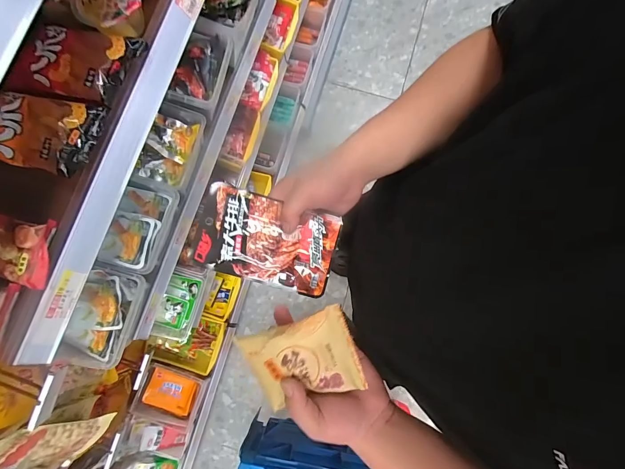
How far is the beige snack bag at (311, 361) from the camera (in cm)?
31.6
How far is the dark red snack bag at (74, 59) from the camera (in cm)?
45.1
